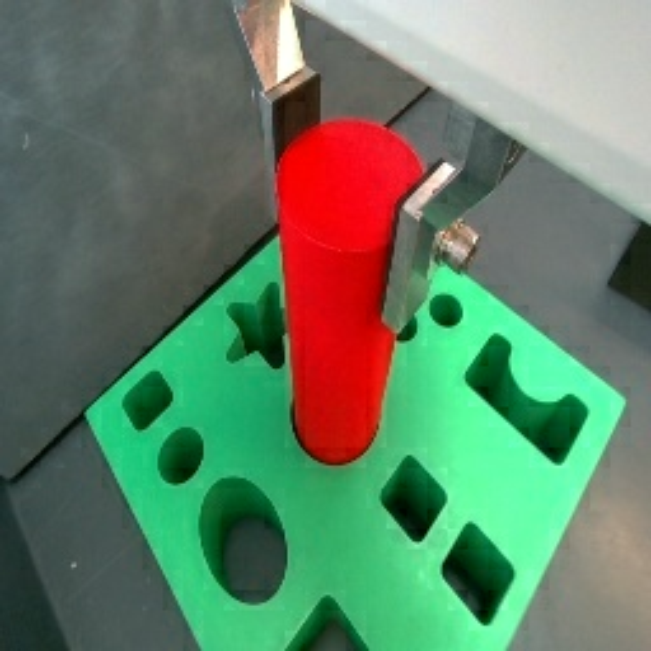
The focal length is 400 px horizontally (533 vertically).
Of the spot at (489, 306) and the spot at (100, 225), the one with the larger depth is the spot at (100, 225).
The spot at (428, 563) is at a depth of 19.6 cm.
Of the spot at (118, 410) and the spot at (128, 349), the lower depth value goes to the spot at (118, 410).
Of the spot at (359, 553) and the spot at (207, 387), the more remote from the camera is the spot at (207, 387).
